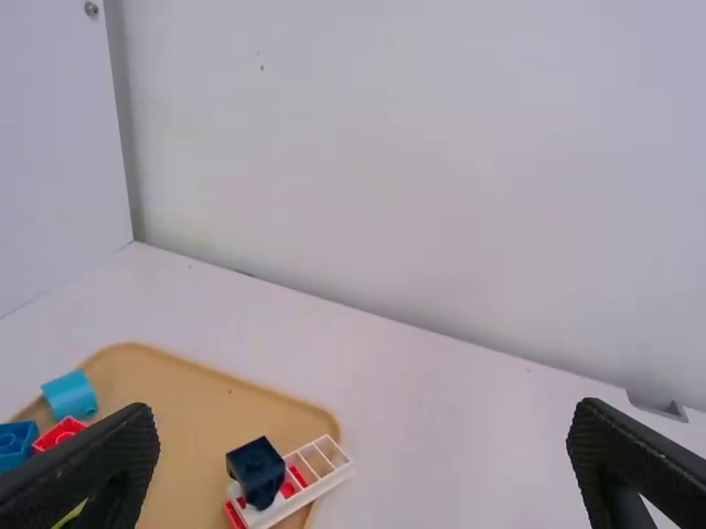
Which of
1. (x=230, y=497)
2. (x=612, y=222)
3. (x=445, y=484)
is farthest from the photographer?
(x=612, y=222)

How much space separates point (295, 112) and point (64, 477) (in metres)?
0.504

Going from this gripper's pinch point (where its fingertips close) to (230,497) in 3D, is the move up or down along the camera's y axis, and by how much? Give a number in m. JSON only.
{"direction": "down", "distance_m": 0.140}

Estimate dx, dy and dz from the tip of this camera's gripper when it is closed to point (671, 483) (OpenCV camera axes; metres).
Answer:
(0.047, -0.002, -0.030)

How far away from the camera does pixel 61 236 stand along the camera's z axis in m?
0.511

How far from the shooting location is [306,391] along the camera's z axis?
0.455 meters

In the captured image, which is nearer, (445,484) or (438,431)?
(445,484)

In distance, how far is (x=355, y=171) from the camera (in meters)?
0.532

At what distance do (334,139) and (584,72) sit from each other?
0.273 meters

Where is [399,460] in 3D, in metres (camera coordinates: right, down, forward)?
(0.035, 0.180, 0.402)

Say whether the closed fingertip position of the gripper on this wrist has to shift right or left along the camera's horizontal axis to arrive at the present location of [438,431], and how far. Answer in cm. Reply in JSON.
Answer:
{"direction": "right", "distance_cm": 7.7}

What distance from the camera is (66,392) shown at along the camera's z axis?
0.369 meters

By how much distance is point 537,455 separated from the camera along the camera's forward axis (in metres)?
0.432

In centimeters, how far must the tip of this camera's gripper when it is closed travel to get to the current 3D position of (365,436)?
34.9

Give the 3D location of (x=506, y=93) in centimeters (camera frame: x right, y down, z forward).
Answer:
(15.0, -18.3, 44.6)

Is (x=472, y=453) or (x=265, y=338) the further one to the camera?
(x=265, y=338)

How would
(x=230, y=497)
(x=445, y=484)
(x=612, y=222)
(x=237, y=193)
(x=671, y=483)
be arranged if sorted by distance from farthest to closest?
(x=237, y=193) → (x=612, y=222) → (x=445, y=484) → (x=230, y=497) → (x=671, y=483)

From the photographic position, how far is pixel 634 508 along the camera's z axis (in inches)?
3.15

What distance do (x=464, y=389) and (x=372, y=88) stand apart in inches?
14.11

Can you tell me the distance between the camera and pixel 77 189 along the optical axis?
517 mm

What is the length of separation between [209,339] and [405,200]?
0.287 m

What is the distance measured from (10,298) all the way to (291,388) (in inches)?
12.81

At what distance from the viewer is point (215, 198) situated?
60.7 centimetres

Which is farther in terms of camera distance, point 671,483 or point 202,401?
point 202,401

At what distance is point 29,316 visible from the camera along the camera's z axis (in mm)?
480

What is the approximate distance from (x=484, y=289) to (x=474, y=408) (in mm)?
157

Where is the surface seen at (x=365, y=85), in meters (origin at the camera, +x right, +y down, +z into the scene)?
(0.003, -0.206, 0.481)
